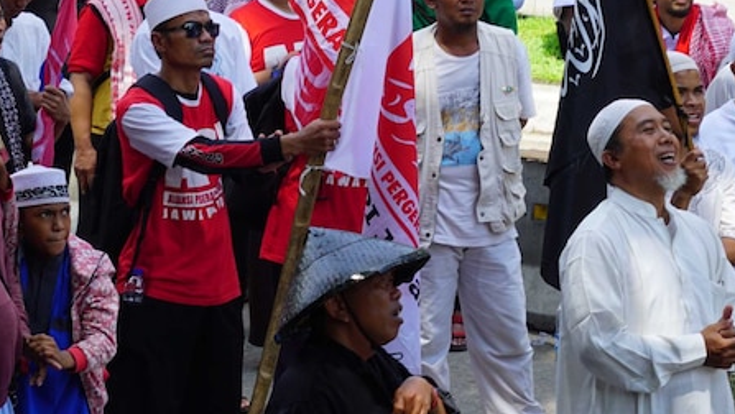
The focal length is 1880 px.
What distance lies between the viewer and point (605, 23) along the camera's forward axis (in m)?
6.46

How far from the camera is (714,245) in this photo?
5.70 meters

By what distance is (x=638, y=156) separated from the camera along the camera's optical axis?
18.0 feet

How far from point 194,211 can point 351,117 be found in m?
0.64

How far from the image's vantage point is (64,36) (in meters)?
8.57

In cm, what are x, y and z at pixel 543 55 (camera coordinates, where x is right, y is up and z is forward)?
(130, 113, 1387)

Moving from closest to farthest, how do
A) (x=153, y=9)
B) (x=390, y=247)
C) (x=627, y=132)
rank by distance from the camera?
1. (x=390, y=247)
2. (x=627, y=132)
3. (x=153, y=9)

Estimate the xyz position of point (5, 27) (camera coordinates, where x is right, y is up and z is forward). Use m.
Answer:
(-1.52, 0.76, 7.96)

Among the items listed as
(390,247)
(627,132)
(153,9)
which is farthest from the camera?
(153,9)

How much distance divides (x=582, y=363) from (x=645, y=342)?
225 mm

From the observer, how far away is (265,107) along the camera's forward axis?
24.4 feet

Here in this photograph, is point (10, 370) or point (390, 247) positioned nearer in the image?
point (390, 247)

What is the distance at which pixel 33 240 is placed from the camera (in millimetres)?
6078

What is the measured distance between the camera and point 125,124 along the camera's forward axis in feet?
21.3

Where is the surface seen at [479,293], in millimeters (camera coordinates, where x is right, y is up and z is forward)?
(459, -354, 7726)

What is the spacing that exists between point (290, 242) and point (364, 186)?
1135 millimetres

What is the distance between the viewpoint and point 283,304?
5.09 meters

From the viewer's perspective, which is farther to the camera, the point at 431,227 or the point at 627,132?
the point at 431,227

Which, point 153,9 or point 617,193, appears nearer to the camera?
point 617,193

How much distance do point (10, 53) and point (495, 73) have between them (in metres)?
2.22

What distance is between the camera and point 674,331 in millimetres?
5417

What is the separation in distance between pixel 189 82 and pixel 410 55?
805mm

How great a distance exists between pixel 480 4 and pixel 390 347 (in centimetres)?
147
